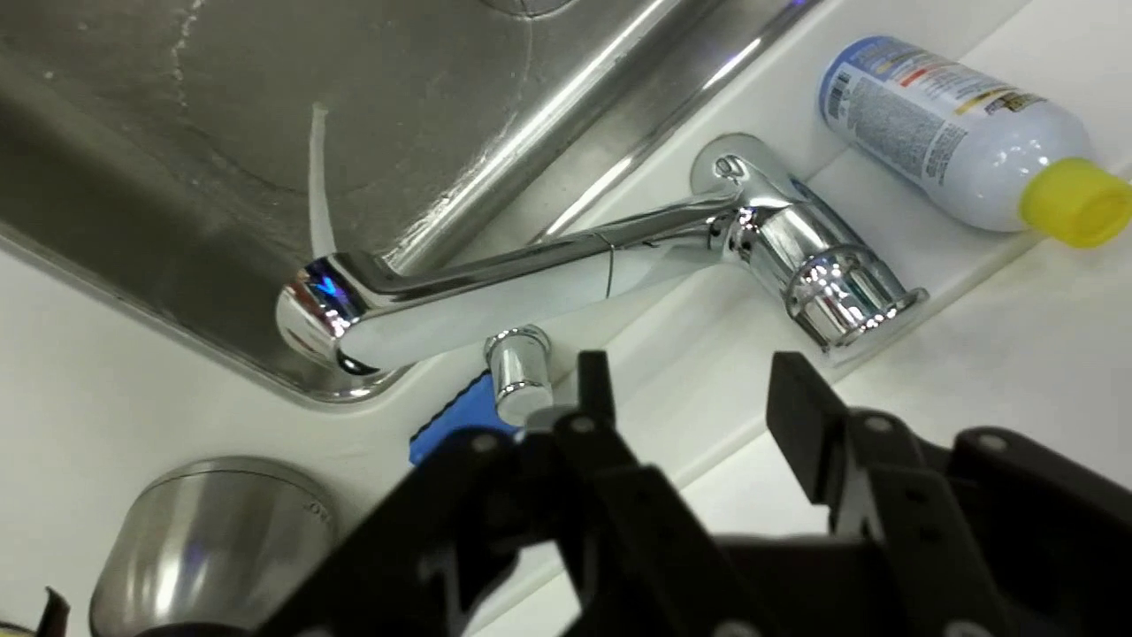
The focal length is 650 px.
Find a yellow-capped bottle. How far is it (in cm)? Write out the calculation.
Location: (955, 136)
Endpoints: (950, 213), (1003, 82)
Apparent size = √((1003 − 950)² + (213 − 82)²) = 141 px
Physical size ≈ 6.6 cm
Distance from the camera = focal length × physical size / apparent size = 650 × 6.6 / 141 = 30.4 cm
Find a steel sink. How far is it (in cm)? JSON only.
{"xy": [407, 98], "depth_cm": 52.3}
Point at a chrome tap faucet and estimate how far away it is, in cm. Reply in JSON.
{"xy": [575, 274], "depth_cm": 32.3}
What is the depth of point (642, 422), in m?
0.45
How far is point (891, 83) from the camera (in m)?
0.36
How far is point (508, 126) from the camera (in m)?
0.54
